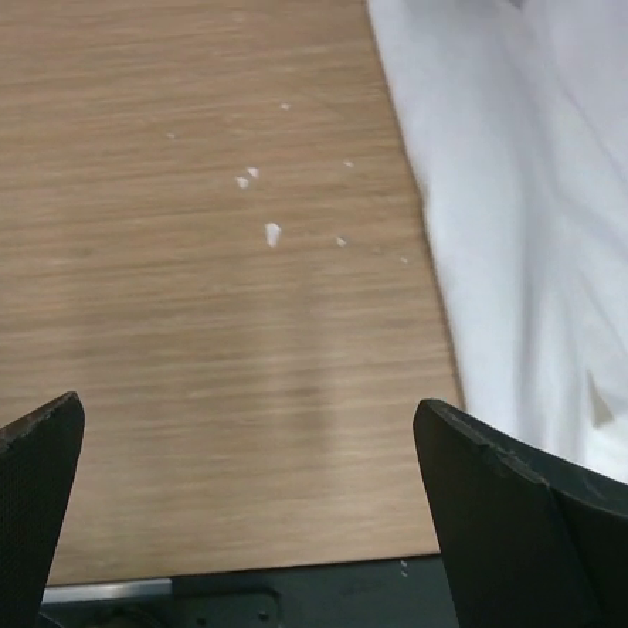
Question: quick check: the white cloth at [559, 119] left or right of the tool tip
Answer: Right

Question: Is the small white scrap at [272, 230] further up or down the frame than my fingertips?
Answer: Up

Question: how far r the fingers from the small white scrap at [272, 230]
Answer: Approximately 24.8cm

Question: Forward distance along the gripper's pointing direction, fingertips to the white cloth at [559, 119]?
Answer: Approximately 27.8cm

